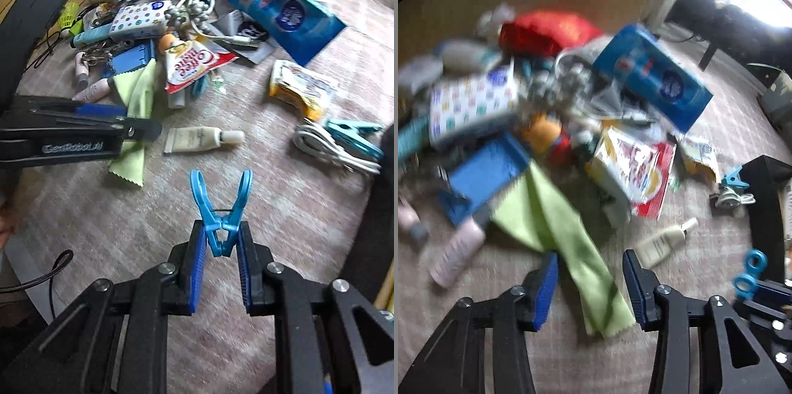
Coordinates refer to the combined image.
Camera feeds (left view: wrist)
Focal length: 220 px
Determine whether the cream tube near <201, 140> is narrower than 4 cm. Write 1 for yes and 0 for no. 1
